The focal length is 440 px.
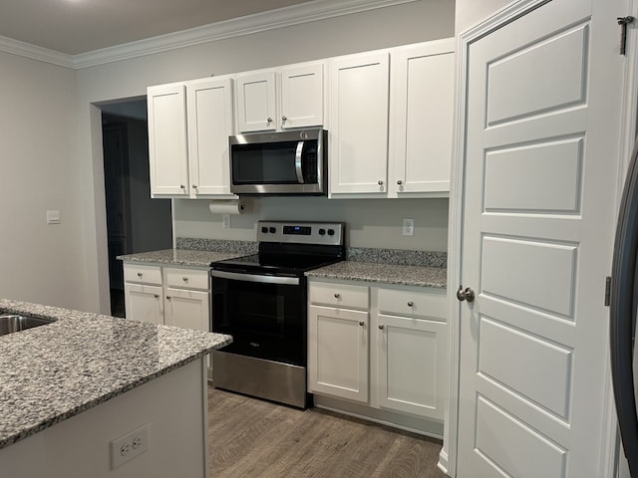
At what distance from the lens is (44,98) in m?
4.04

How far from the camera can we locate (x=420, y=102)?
2500 millimetres

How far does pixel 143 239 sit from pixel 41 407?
17.6ft

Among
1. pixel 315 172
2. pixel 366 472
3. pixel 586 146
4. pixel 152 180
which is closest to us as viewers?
pixel 586 146

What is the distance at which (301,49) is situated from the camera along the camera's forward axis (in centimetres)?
317

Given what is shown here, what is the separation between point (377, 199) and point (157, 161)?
178 centimetres

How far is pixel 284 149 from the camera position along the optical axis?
9.56 feet

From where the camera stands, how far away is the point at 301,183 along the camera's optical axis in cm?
285

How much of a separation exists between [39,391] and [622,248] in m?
1.33

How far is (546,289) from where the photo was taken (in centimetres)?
155

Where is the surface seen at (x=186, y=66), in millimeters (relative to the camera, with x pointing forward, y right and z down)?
(3678, -1092, -1430)

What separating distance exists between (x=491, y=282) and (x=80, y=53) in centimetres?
415

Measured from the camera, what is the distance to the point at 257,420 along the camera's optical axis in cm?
272

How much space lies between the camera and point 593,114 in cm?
135

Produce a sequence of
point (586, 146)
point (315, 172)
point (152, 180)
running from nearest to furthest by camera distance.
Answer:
1. point (586, 146)
2. point (315, 172)
3. point (152, 180)

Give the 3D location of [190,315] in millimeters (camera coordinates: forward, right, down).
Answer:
(3197, -921, 548)

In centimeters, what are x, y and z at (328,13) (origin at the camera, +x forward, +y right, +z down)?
(302, 6, -153)

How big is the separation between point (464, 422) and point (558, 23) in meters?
1.67

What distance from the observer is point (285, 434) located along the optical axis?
2.57 meters

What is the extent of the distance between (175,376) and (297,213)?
2123mm

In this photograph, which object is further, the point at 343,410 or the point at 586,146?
the point at 343,410

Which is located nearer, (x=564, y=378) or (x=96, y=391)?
(x=96, y=391)

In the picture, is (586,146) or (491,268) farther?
(491,268)
